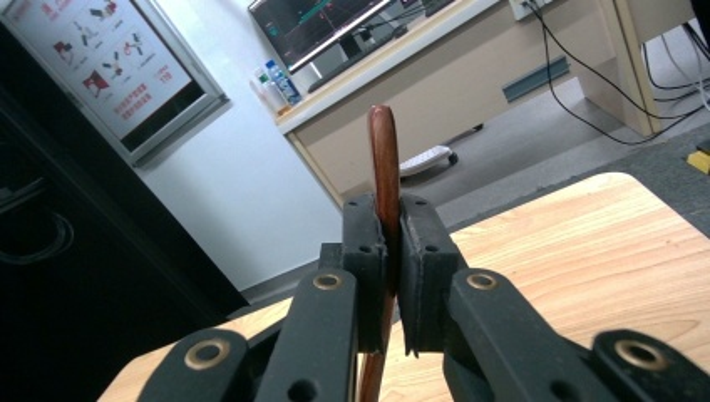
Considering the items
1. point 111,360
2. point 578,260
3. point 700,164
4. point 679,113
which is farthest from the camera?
point 111,360

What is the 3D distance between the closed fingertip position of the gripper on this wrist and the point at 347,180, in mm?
1472

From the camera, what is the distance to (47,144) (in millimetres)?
1332

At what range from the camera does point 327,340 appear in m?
0.06

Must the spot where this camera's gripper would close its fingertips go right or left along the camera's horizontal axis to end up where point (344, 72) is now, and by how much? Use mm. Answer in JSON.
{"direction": "left", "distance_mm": 49}

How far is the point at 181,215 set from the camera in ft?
5.70

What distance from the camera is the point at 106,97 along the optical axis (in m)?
1.58

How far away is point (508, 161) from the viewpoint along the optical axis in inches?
64.54

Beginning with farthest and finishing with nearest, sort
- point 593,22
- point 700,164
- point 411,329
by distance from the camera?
1. point 593,22
2. point 700,164
3. point 411,329

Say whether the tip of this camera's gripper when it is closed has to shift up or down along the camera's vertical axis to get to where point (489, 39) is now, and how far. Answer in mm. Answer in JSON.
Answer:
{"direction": "up", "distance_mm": 552}

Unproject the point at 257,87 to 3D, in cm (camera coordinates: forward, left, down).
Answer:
(146.4, 39.0, -45.5)

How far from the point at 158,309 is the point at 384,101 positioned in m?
1.30

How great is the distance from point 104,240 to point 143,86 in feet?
2.19

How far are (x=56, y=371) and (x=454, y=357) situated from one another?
165.4 centimetres

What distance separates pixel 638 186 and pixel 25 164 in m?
1.79

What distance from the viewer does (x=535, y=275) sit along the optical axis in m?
0.30

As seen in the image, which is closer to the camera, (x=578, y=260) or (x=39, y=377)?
(x=578, y=260)

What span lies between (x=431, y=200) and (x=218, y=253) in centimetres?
107.8

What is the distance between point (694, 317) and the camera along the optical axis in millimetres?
210

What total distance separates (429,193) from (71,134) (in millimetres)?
1535

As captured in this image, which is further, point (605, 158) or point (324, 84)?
point (324, 84)

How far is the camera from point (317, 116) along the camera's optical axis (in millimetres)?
1449

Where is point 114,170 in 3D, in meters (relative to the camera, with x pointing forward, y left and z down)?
(1.421, 0.940, -0.121)

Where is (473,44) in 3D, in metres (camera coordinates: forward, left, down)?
(1.237, -0.407, -0.534)

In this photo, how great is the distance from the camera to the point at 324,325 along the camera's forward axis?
5.9 cm

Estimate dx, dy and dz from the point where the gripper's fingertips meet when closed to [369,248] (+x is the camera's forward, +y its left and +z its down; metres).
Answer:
(-0.031, 0.005, 0.004)

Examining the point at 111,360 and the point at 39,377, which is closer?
the point at 39,377
